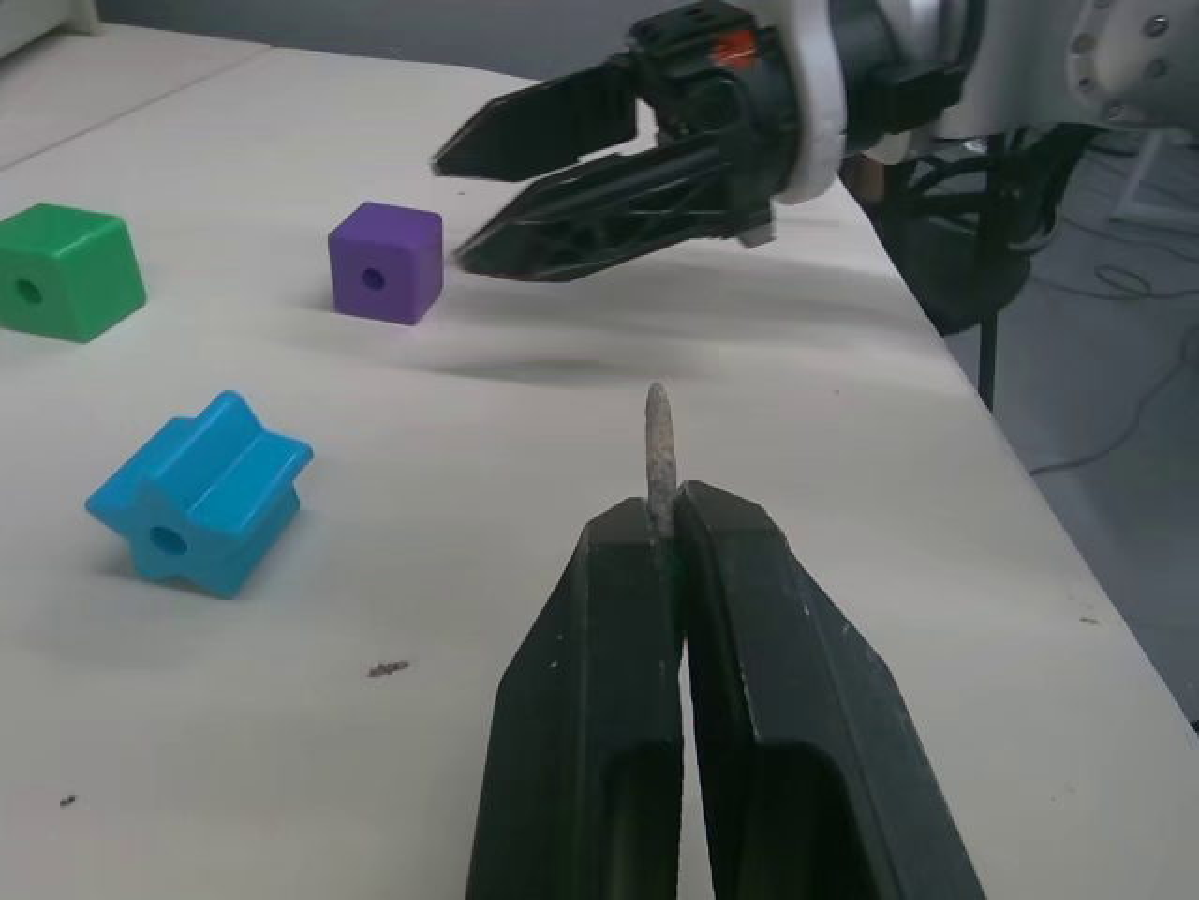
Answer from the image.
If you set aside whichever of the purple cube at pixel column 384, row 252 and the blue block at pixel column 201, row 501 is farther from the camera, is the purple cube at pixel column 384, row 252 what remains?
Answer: no
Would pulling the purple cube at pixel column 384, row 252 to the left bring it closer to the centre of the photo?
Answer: no
